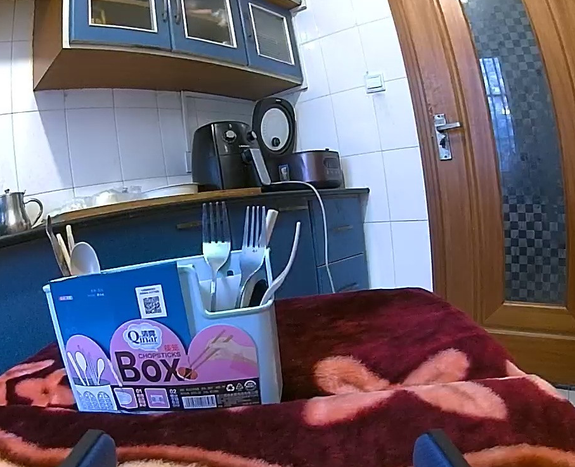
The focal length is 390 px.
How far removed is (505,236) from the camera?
128.4cm

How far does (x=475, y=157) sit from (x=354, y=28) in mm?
763

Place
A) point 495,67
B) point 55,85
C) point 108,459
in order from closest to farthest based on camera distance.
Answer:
point 108,459 < point 55,85 < point 495,67

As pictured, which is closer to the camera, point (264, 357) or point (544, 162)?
point (264, 357)

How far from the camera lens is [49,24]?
0.940 metres

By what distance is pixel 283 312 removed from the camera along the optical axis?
20.42 inches

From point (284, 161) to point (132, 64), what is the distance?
695 millimetres

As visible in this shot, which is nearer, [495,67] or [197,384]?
[197,384]

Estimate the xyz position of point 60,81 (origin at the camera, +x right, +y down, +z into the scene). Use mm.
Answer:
(-729, -559, 1080)

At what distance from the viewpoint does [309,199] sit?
133.3 cm

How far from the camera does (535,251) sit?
4.004 feet

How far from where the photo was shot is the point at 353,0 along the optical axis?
4.979 feet

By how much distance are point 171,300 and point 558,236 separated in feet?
4.564

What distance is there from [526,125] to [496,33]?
0.376 metres

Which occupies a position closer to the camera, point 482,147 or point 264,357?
point 264,357

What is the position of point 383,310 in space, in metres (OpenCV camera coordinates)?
(0.121, 0.093, 0.471)

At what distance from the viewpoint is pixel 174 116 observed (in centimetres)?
152.3

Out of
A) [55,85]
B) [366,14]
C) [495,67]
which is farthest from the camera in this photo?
[366,14]

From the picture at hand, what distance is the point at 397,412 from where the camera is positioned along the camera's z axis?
0.228m

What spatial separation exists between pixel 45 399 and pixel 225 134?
1.117 meters

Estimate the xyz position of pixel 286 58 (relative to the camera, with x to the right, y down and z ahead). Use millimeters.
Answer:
(5, -798, 1633)

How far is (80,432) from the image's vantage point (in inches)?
9.23

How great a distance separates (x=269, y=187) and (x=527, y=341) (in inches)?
43.36
